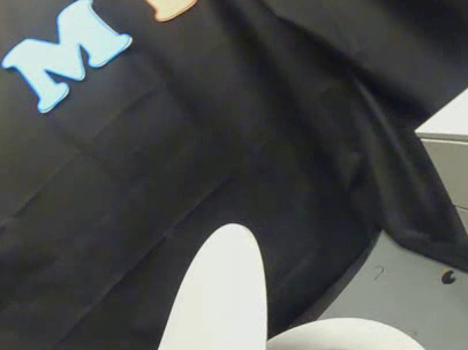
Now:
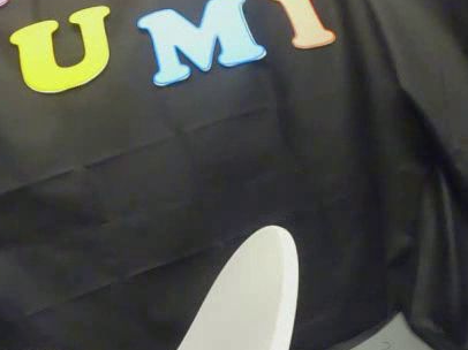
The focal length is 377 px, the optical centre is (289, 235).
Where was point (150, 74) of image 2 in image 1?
[33, 105]
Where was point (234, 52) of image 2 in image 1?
[101, 51]
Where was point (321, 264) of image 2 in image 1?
[278, 212]
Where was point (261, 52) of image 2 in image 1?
[127, 40]
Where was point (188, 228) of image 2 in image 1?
[133, 230]
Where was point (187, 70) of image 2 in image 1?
[65, 87]
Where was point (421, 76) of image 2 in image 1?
[288, 0]
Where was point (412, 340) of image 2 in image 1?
[403, 254]
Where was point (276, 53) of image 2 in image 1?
[142, 35]
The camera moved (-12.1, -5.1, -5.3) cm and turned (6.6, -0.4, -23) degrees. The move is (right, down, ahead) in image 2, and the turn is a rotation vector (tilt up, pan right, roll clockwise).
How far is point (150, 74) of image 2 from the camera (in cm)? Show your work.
In image 1: (33, 105)
Lens distortion: too large to triangulate
Depth by eye ≈ 97.3 cm
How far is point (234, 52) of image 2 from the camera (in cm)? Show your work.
In image 1: (101, 51)
Lens distortion: too large to triangulate
Depth by eye ≈ 104.6 cm
